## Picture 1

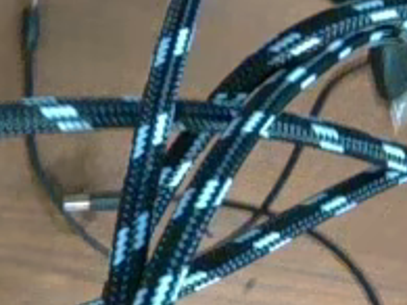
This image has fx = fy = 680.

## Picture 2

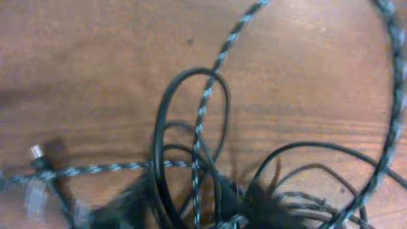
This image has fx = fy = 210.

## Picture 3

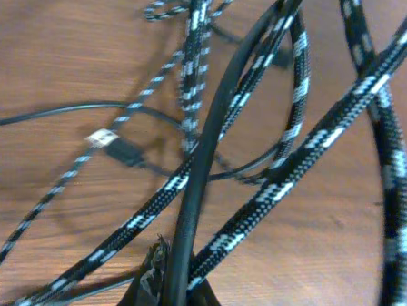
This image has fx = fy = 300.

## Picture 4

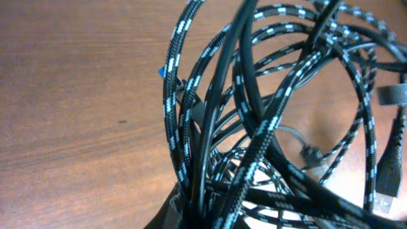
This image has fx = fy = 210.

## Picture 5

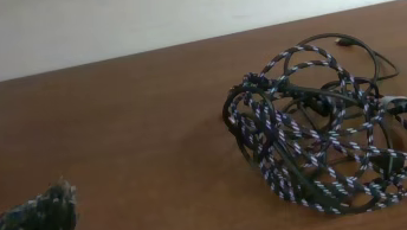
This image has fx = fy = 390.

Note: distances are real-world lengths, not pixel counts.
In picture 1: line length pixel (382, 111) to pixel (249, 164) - 11 centimetres.
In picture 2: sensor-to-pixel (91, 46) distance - 17 centimetres.
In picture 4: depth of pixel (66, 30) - 34 centimetres.
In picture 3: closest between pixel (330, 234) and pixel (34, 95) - Pixel (34, 95).
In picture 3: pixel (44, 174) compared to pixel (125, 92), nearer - Pixel (44, 174).
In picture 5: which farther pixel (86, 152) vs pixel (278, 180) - Pixel (86, 152).
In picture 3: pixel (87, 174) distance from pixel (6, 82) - 7 centimetres.
